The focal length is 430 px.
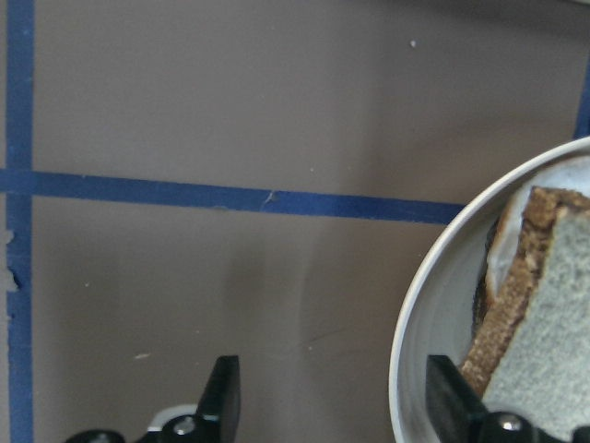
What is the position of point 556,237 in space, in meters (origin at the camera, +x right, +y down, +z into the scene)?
(0.088, 0.005, 0.145)

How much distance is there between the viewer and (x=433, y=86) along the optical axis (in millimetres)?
182

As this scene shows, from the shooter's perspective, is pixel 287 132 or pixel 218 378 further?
pixel 287 132

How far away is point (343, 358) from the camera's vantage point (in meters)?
0.202

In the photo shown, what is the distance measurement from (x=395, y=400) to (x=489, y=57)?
0.489 feet

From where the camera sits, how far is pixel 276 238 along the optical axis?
0.187 m

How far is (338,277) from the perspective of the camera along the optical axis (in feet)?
0.635

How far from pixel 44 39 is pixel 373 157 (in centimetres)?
13.7

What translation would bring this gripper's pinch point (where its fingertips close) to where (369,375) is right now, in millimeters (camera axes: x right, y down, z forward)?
(22, 15, 45)

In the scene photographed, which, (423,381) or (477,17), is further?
(423,381)

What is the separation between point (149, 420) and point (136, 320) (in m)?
0.049

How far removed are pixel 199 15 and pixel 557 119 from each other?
0.526 ft

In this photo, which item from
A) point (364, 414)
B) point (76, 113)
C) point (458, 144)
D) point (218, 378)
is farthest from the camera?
point (364, 414)

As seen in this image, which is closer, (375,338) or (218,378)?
(218,378)

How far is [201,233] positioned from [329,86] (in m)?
0.082

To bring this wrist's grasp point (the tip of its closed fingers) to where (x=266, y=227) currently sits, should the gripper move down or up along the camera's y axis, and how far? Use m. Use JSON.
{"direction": "up", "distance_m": 0.056}

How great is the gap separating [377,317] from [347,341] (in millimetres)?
18

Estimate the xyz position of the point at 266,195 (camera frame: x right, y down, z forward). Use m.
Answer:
(-0.013, -0.012, 0.183)

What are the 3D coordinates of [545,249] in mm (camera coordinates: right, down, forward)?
(86, 9, 148)

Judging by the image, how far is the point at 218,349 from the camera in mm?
193

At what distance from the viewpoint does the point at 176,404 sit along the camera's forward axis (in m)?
0.196

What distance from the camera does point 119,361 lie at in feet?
0.620

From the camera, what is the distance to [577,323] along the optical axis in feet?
0.522

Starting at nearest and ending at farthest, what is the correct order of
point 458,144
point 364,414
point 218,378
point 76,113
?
point 218,378
point 76,113
point 458,144
point 364,414

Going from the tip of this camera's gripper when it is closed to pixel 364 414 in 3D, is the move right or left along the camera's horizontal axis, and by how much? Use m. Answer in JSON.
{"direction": "right", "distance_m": 0.020}

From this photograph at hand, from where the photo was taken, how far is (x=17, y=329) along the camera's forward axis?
0.181m

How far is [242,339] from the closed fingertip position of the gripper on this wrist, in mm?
50
